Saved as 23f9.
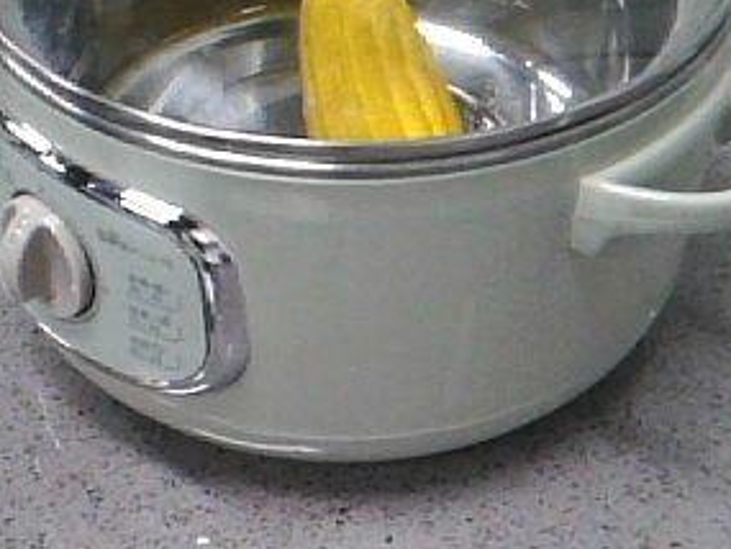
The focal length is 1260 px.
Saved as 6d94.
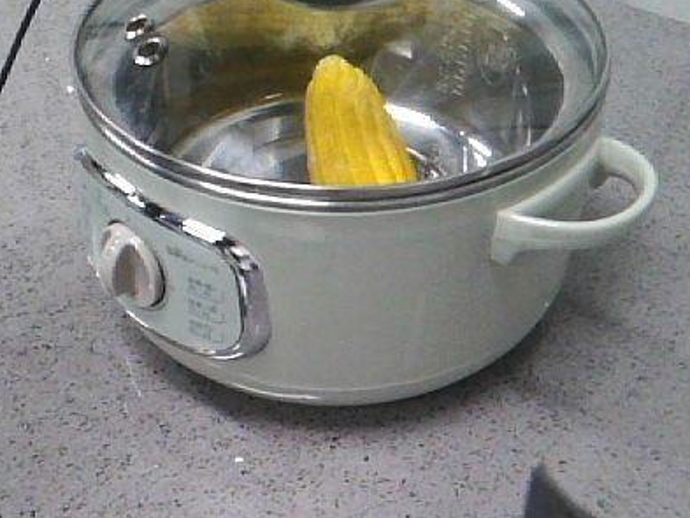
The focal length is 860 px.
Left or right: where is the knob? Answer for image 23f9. Left.
